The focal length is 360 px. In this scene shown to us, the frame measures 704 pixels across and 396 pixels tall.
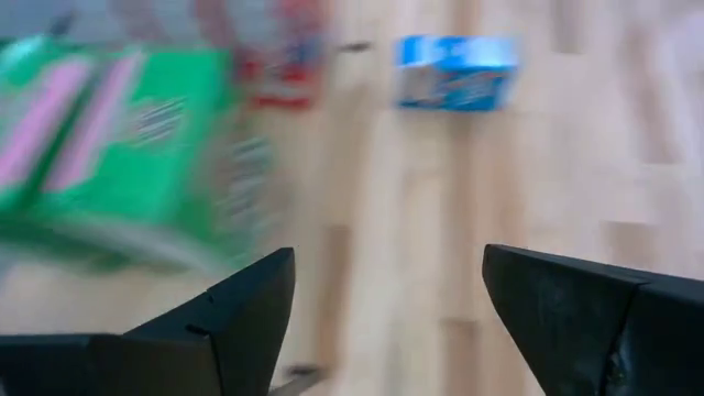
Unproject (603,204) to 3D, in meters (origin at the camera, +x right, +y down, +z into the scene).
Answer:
(0.269, 0.003, 0.382)

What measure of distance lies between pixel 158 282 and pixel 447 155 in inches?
13.76

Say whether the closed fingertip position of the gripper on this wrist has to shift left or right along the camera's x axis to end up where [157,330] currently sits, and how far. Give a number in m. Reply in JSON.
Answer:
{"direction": "left", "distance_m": 0.044}

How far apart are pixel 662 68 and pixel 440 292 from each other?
0.405 m

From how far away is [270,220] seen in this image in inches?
15.77

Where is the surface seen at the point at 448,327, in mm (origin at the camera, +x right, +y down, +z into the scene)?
(90, 123, 347)

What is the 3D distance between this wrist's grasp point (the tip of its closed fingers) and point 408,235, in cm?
27.9

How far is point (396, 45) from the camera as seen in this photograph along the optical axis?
486 mm

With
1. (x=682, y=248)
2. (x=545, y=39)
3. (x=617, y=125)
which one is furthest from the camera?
(x=545, y=39)

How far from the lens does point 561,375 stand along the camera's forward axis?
73 mm

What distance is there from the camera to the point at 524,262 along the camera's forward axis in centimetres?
8.4

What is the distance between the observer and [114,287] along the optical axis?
380mm

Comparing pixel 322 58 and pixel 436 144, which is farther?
pixel 322 58

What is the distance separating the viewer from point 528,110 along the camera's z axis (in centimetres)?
43.3

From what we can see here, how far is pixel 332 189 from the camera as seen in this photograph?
0.410 meters

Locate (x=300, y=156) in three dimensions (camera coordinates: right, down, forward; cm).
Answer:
(-6.6, -5.4, 42.9)

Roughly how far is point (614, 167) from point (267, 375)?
1.477 ft

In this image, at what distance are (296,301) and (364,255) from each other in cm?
8.5

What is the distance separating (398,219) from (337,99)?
0.179 metres

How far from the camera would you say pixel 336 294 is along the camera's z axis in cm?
36.6

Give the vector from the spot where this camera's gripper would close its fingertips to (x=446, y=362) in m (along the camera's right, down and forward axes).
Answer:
(0.075, 0.133, 0.225)

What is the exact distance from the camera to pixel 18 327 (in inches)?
14.52

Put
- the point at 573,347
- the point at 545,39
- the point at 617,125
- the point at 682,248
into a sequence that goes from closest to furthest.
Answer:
the point at 573,347
the point at 682,248
the point at 617,125
the point at 545,39

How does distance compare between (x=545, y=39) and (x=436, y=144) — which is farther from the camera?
(x=545, y=39)

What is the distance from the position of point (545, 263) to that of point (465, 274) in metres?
0.297

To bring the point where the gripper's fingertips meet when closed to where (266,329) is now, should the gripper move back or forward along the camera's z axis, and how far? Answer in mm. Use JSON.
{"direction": "back", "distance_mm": 28}
